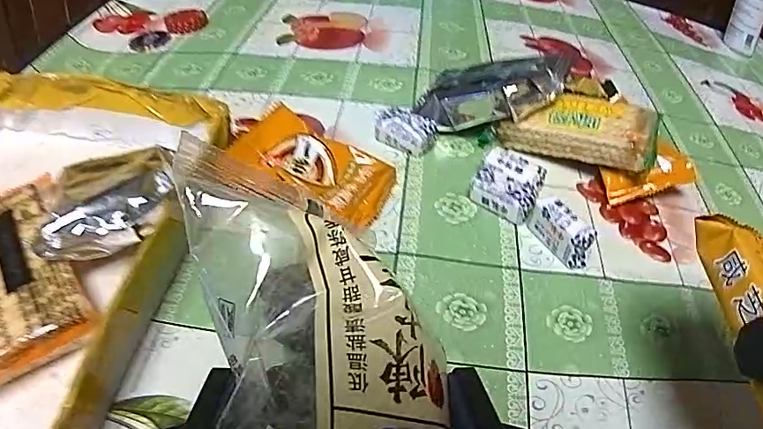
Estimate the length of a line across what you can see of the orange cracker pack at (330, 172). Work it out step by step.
True span ≈ 8.1 cm
Opposite edges: (252, 129), (385, 203)
Span in pixels = √((385 − 252)² + (203 − 129)²) = 152 px
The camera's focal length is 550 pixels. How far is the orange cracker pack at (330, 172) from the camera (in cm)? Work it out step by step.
Depth = focal length × true span / span in pixels = 550 × 8.1 / 152 = 29.3 cm
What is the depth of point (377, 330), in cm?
10.3
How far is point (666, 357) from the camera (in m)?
0.215
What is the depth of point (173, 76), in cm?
37.8
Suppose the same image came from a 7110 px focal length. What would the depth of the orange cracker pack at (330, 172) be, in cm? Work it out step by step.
Depth = focal length × true span / span in pixels = 7110 × 8.1 / 152 = 378.9 cm
